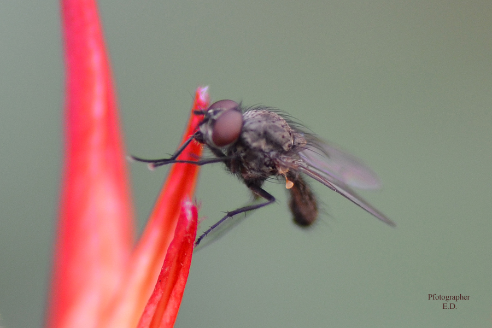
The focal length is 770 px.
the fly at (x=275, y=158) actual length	0.010 metres
